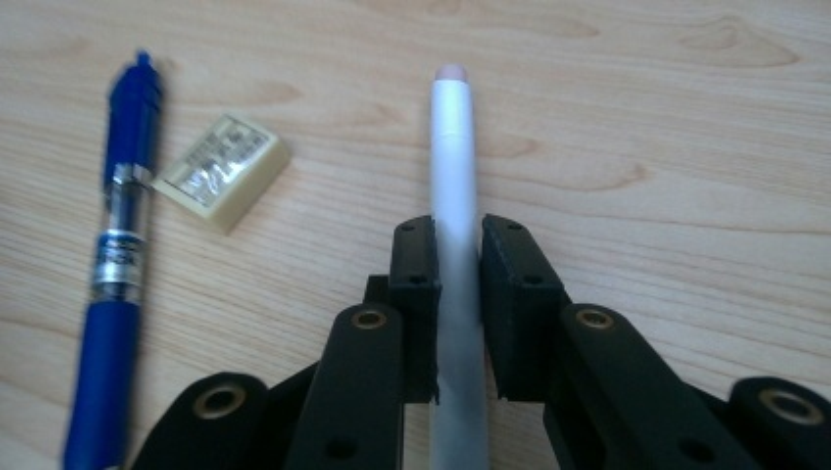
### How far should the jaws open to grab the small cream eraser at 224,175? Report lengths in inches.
Roughly 1.3 inches.

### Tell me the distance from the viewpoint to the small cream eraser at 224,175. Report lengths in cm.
Roughly 12.1 centimeters.

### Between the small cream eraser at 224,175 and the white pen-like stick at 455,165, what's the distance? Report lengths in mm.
Roughly 66 millimeters.

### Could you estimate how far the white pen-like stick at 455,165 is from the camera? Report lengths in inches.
Roughly 4.1 inches.

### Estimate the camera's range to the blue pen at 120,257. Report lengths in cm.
Roughly 11.5 centimeters.

